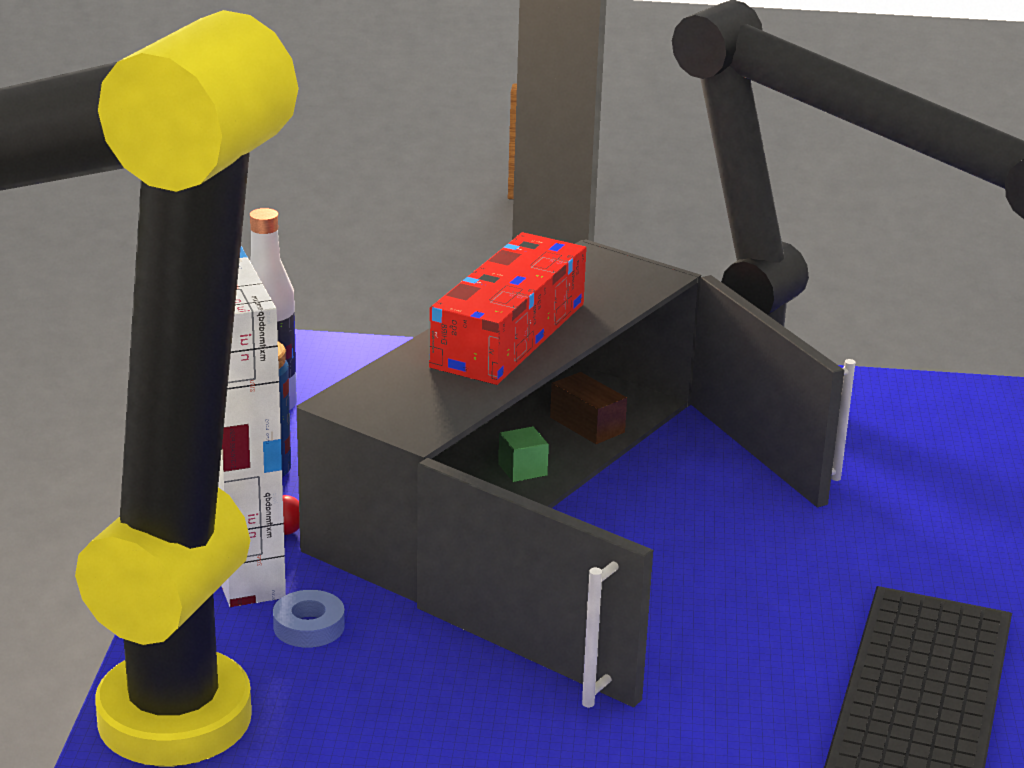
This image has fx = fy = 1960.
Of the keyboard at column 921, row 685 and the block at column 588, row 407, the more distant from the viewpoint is the block.
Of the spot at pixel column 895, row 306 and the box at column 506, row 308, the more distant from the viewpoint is the spot at pixel column 895, row 306.
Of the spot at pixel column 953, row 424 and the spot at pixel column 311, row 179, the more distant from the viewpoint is the spot at pixel column 311, row 179.
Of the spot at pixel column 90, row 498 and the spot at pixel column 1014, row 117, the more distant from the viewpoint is the spot at pixel column 1014, row 117.
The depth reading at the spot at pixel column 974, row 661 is 5.9 ft.
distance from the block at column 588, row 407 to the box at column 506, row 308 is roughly 0.8 ft
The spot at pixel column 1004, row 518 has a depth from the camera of 6.7 ft.
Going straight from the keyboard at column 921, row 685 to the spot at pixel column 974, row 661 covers 0.2 ft.
